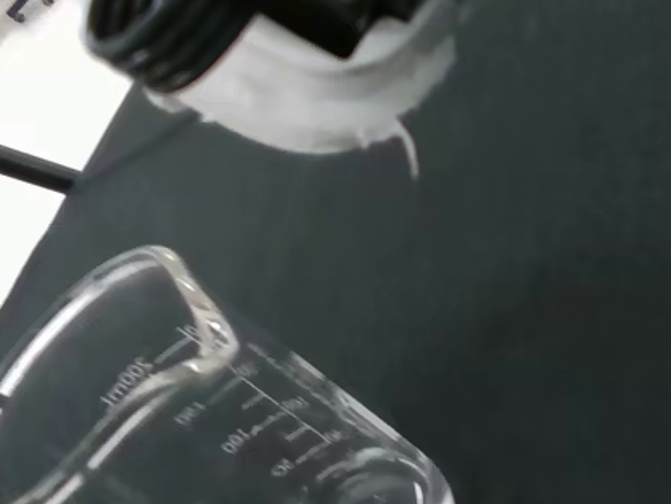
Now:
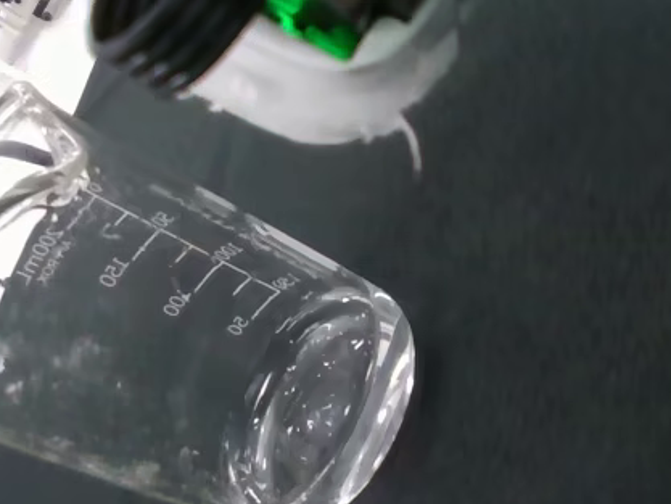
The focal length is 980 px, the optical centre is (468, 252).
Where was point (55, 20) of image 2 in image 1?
[29, 22]
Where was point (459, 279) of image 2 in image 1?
[507, 466]
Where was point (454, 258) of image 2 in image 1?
[503, 443]
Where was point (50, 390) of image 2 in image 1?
out of view
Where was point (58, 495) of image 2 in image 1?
out of view
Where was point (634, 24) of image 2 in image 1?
out of view
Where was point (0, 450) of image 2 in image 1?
out of view
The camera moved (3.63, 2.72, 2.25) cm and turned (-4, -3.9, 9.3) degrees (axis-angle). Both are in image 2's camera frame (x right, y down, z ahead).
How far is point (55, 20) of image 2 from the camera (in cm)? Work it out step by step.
Match in image 1: (29, 22)
Lens distortion: small
Corrected for the turn = (29, 22) rotated by (4, 3.9, -9.3) degrees = (64, 25)
Disparity in x = 64 - 55 = 9 px, too small to triangulate
Estimated depth ≈ 591.8 cm
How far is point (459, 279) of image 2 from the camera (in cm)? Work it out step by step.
Match in image 1: (507, 466)
Lens distortion: small
Corrected for the turn = (507, 466) rotated by (4, 3.9, -9.3) degrees = (601, 382)
Disparity in x = 601 - 459 = 142 px
Pixels from centre = 601 - 468 = 133 px
Depth = (focal length × move right - pixels from centre × move ahead) / disparity = (980 × 3.63 - 133 × 2.25) / 142 = (3557.4 - 299.25) / 142 = 3258.15 / 142 = 22.9 cm
